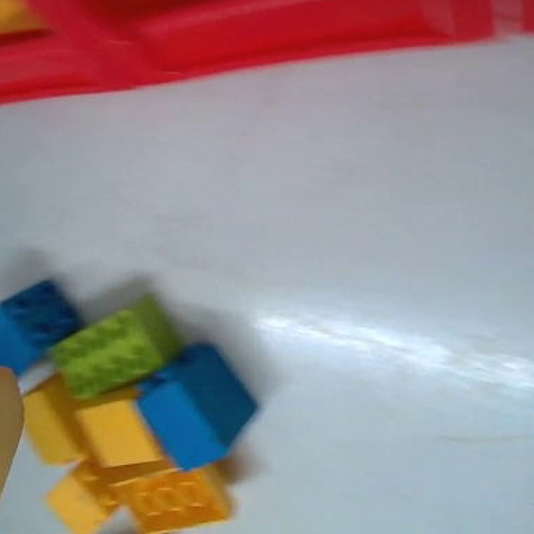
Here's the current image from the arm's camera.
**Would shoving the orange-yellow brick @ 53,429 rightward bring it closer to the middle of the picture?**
yes

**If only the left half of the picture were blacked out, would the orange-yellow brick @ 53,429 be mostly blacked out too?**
yes

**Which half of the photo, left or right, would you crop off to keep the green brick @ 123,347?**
right

